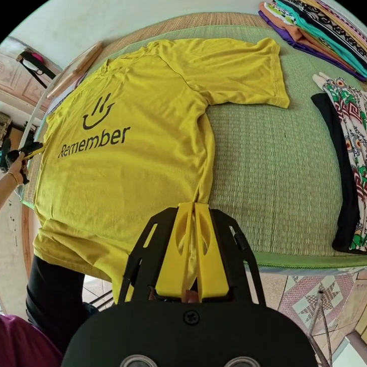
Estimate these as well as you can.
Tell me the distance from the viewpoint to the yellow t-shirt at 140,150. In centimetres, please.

Around 22.9 centimetres.

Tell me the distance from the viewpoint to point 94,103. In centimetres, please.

34.7 centimetres, roughly.

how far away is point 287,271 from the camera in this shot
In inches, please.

I'd estimate 5.2 inches.

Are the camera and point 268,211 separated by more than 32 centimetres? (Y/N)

N

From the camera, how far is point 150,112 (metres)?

Estimated at 0.251 metres.

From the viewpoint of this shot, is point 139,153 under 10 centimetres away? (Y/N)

N

